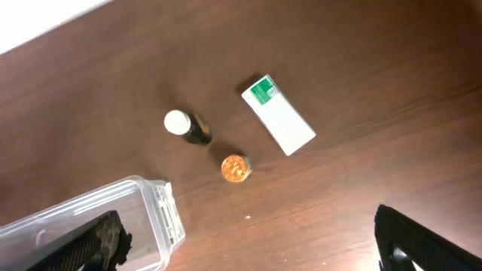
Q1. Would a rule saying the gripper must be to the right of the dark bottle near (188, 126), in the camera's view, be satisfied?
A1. yes

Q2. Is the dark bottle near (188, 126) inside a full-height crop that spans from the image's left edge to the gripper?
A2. yes

